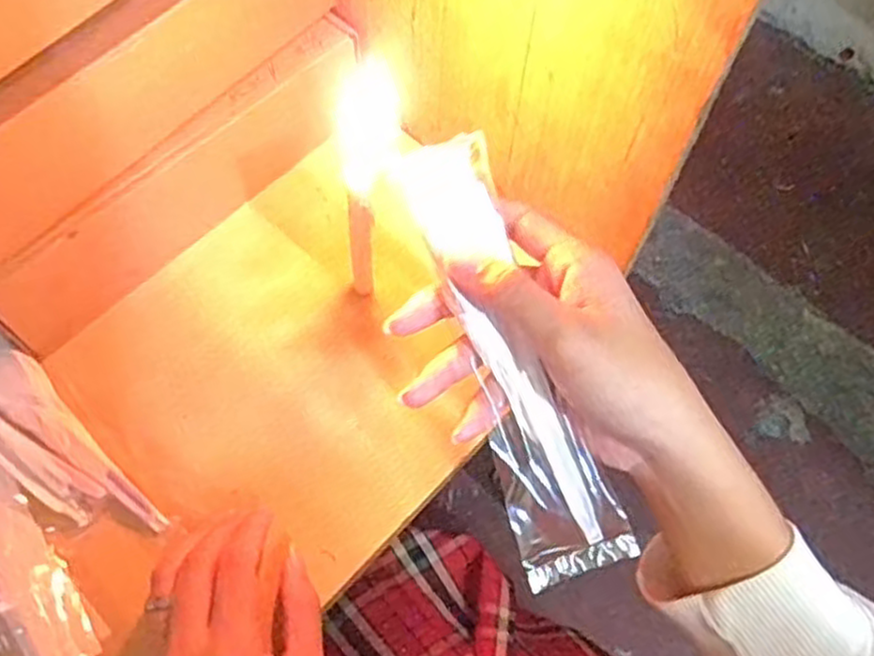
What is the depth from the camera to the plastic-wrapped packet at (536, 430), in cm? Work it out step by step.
Opposite edges: (431, 145), (586, 572)
True size across the view ≈ 19.5 cm
Apparent size = √((586 - 431)² + (572 - 145)²) = 454 px
Focal length ≈ 740 px
Distance = focal length · true size / apparent size = 740 · 19.5 / 454 = 31.8 cm
